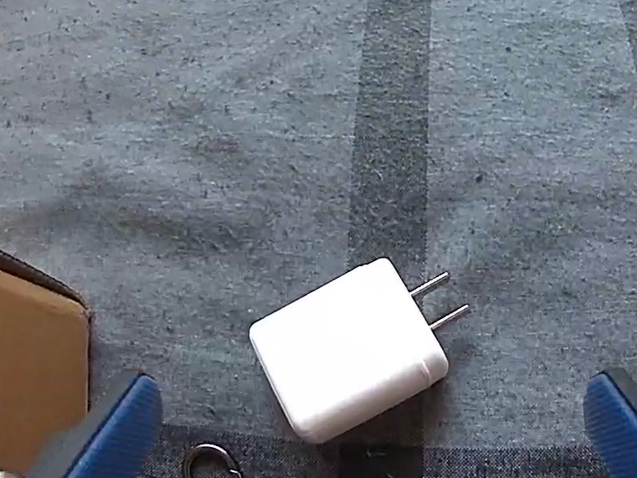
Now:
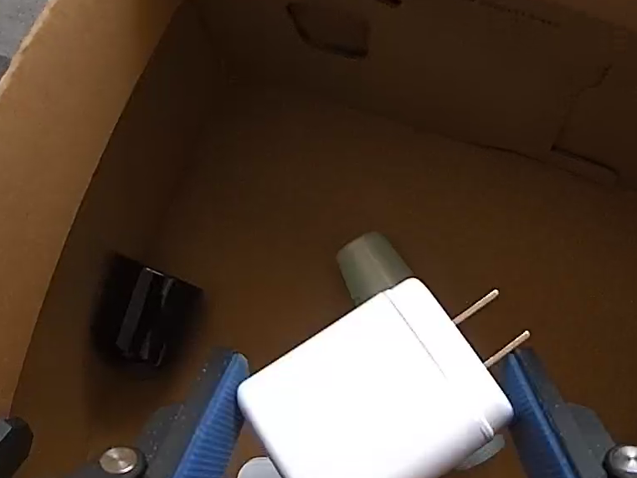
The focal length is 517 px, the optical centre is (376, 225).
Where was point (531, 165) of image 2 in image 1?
out of view
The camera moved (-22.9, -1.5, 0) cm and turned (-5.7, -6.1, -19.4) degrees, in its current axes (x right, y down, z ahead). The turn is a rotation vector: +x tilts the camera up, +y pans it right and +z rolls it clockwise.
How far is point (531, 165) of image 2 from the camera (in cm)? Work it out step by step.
Same point in image 1: out of view, so can't triangulate
Depth ≈ 19.9 cm
